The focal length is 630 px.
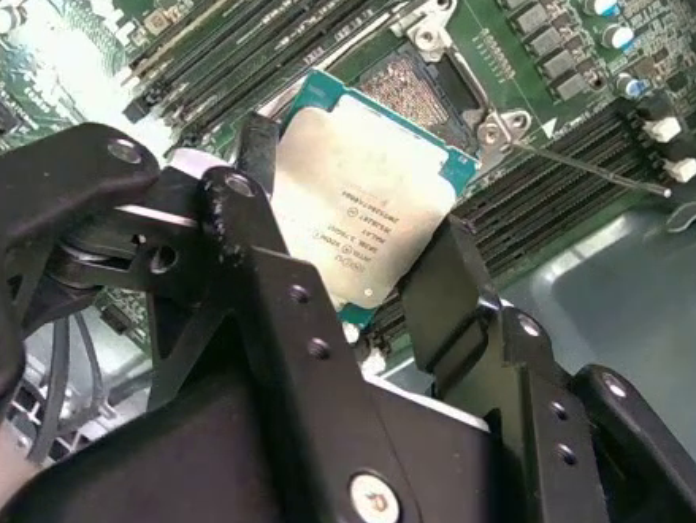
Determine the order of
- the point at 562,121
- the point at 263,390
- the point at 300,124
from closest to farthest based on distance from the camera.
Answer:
the point at 263,390
the point at 300,124
the point at 562,121

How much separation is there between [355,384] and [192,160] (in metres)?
0.067

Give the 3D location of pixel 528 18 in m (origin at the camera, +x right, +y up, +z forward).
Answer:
(0.065, 0.088, 0.226)

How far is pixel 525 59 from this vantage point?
0.785ft

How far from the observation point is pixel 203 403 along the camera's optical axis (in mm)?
72

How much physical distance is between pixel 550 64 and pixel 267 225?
172mm

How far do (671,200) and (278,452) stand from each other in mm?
249

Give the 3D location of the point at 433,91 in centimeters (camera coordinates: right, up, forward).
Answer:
(3.2, 6.5, 23.8)

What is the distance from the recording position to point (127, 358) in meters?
0.306

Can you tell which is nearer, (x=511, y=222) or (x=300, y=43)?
(x=300, y=43)

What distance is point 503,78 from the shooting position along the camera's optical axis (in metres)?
0.242

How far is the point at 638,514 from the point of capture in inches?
4.03

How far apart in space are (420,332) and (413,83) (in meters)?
0.126

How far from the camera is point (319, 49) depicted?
0.751 feet

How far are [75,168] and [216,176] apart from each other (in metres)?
0.027

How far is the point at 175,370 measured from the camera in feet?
0.322

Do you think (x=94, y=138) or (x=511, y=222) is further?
(x=511, y=222)

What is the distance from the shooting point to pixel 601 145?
0.839 ft

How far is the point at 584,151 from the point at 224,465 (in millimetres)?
231

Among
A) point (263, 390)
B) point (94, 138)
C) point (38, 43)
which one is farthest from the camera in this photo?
point (38, 43)

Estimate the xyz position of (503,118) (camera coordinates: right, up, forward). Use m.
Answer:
(0.061, 0.057, 0.248)

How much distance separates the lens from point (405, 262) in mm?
152
